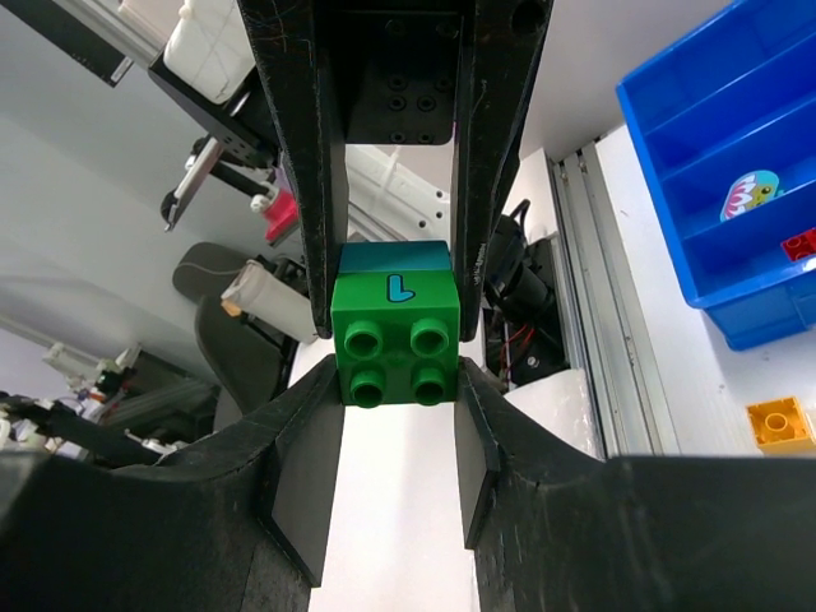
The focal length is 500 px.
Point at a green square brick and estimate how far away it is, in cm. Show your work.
Pixel: (395, 321)
Endpoints: (393, 273), (398, 401)
Size in pixels = √((398 - 393)² + (401 - 273)²) = 128 px
True size ≈ 3.4 cm
Distance = focal length · true size / size in pixels = 500 · 3.4 / 128 = 13.3 cm
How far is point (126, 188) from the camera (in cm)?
246.9
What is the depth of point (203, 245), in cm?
277.7
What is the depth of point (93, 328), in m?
2.586
